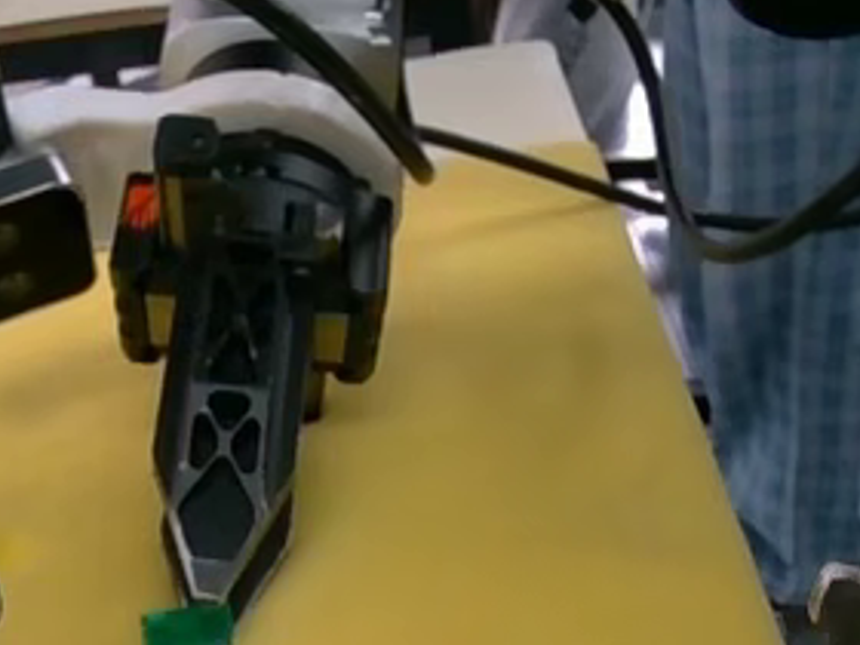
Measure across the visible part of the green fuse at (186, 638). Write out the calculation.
Physical size ≈ 1.8 cm
Endpoints: (142, 638), (231, 638)
Size in pixels = 231 - 142 = 89 px
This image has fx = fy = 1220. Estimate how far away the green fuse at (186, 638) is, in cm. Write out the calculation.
Depth = focal length × physical size / size in pixels = 1220 × 1.8 / 89 = 24.7 cm
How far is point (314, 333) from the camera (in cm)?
28.2
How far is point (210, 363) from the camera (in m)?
0.27
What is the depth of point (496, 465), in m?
0.29
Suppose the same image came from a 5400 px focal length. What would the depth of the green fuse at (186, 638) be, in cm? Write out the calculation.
Depth = focal length × physical size / size in pixels = 5400 × 1.8 / 89 = 109.2 cm
